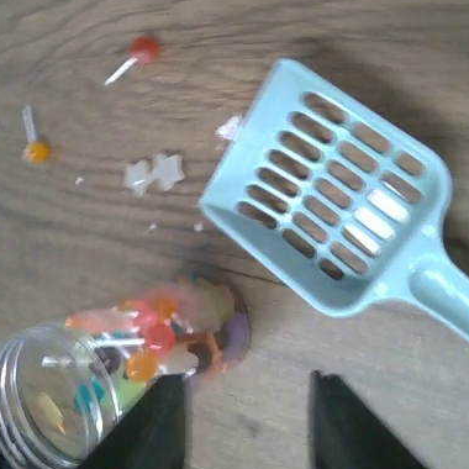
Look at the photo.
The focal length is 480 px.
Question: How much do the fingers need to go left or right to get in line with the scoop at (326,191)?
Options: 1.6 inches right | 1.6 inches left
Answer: 1.6 inches right

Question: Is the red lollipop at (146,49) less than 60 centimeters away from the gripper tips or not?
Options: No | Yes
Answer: Yes

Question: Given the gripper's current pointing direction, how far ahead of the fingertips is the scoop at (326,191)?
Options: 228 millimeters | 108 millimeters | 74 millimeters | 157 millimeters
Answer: 157 millimeters

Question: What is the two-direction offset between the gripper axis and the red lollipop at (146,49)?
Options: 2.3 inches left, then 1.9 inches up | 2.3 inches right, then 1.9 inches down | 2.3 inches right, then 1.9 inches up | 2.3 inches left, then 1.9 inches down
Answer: 2.3 inches left, then 1.9 inches up

